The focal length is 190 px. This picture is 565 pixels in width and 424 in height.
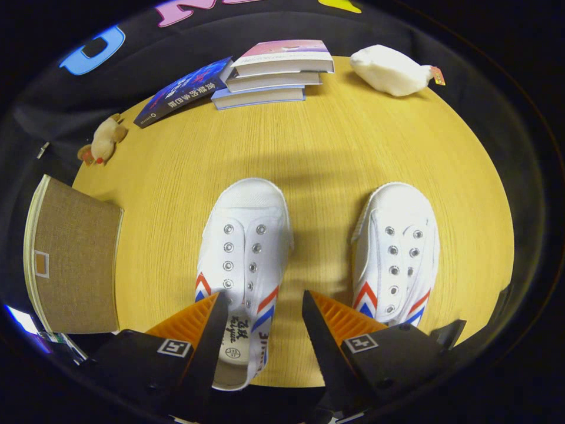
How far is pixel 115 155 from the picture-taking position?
0.347 meters

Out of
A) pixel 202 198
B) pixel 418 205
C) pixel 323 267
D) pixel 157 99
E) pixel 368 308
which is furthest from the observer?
pixel 157 99

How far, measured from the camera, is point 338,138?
0.797ft

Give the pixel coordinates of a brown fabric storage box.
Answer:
[71, 259]

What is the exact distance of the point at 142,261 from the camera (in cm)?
22.5

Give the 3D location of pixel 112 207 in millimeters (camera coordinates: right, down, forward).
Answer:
(-297, -13, 242)

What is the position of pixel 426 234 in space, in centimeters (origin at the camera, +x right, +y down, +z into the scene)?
(13.0, 2.1, 13.7)

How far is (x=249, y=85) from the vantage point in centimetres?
25.6

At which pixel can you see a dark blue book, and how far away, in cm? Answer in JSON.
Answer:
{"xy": [183, 90], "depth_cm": 28.0}

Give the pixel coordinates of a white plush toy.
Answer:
(392,70)

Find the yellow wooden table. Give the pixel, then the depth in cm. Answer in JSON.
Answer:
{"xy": [330, 147], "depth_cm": 23.9}

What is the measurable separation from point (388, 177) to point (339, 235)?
10.5 centimetres

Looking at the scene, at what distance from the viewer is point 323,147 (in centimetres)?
24.1

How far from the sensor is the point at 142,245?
23.5cm

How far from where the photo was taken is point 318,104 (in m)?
0.277

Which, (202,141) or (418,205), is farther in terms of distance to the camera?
(202,141)

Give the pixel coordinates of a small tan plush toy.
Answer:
[103,141]

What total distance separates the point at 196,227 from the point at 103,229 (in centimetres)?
18.7

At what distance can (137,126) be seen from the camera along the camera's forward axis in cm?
37.2

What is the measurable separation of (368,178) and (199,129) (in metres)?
0.296

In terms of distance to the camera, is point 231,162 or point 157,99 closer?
point 231,162
